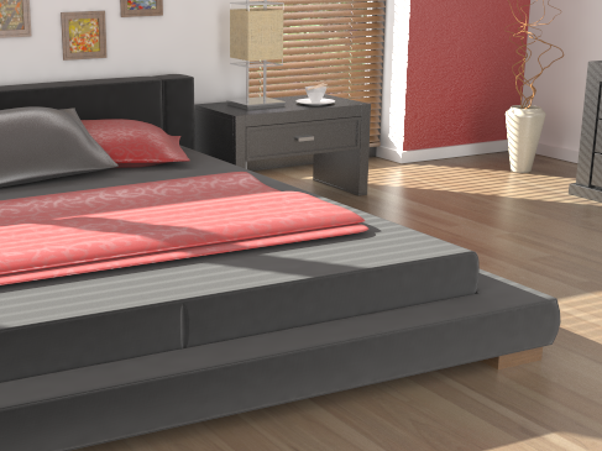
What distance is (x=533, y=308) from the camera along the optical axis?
121 inches

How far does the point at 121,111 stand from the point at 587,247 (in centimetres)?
200

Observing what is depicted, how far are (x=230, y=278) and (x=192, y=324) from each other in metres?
0.21

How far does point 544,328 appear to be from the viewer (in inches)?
123

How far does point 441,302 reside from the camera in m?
3.08

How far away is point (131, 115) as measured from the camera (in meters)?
4.77

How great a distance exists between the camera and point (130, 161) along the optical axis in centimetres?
417

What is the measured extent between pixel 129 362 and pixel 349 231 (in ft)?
3.00

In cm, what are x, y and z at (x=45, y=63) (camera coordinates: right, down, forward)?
(-110, -70, 471)

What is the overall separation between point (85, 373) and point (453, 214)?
104 inches

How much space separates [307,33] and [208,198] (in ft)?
7.51

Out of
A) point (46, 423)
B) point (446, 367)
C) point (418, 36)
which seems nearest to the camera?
point (46, 423)

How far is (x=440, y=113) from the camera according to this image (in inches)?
237

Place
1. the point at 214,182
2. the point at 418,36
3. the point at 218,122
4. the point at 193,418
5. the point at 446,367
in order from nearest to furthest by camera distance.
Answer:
the point at 193,418, the point at 446,367, the point at 214,182, the point at 218,122, the point at 418,36

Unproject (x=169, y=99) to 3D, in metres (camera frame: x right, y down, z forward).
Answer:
(-0.58, -0.55, 4.85)

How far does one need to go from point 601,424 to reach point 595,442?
0.12 m

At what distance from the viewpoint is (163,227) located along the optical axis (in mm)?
3131

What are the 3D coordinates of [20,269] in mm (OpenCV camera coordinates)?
(-724, 113, 2784)

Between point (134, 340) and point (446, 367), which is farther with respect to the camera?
point (446, 367)

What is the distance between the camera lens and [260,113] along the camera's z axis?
15.8 ft

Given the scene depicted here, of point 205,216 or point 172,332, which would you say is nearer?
point 172,332

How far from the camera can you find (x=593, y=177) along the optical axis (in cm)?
515
